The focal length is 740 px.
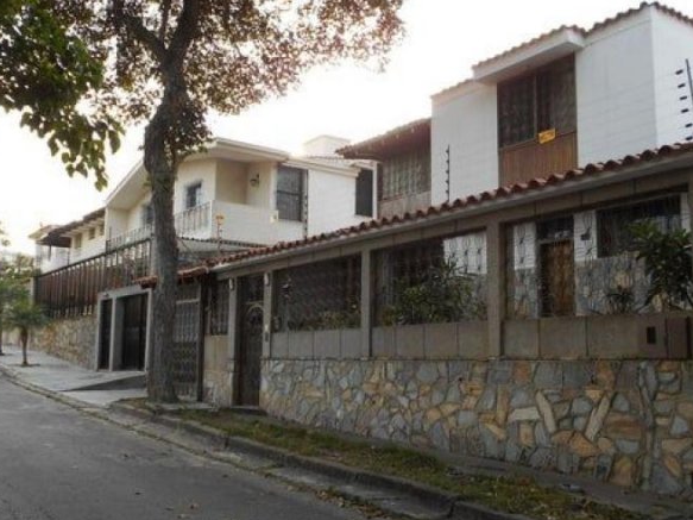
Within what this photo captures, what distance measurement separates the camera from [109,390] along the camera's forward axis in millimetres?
18357

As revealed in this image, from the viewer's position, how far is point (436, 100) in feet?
55.6

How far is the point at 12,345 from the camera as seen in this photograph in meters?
36.1

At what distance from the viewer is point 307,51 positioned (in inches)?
637

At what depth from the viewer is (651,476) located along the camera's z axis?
734 cm

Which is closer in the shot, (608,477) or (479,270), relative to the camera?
(608,477)

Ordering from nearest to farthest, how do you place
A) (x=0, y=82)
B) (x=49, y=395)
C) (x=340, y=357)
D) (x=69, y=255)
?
1. (x=0, y=82)
2. (x=340, y=357)
3. (x=49, y=395)
4. (x=69, y=255)

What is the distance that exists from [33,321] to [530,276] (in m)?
20.2

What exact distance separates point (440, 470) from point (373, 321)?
3.35 meters

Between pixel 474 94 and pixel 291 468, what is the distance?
32.2 feet

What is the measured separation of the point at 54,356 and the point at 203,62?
18.0 metres

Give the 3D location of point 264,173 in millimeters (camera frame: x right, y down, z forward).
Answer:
(-2831, -2987, 25354)

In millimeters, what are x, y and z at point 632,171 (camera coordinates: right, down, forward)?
(2846, -875, 7535)

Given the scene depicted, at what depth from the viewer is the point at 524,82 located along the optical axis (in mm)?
15076

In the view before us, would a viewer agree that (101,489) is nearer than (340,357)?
Yes

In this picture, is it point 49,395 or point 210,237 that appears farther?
point 210,237

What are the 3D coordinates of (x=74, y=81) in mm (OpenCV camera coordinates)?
(-1919, -1258, 5130)

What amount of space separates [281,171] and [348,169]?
2632mm

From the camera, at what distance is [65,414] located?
544 inches

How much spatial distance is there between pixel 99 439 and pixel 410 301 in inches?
201

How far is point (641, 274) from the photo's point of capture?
788 centimetres

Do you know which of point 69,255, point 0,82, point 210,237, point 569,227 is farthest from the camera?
point 69,255

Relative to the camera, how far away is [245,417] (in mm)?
13036
